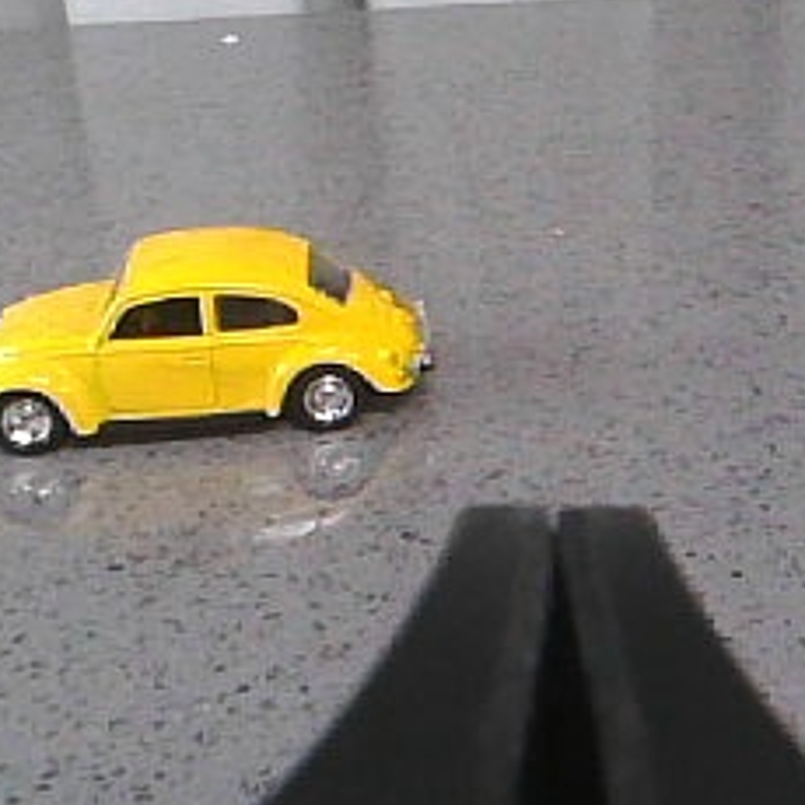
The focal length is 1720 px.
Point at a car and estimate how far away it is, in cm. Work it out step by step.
Location: (218, 316)
Edge pixels: (175, 233), (190, 414)
Apparent size = sqrt((190 - 175)^2 + (414 - 233)^2) = 182 px
Physical size: about 4.3 cm
Distance from the camera = focal length * physical size / apparent size = 1720 * 4.3 / 182 = 40.6 cm
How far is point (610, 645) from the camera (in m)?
0.093
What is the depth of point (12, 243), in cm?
51.9
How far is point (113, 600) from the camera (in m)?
0.343
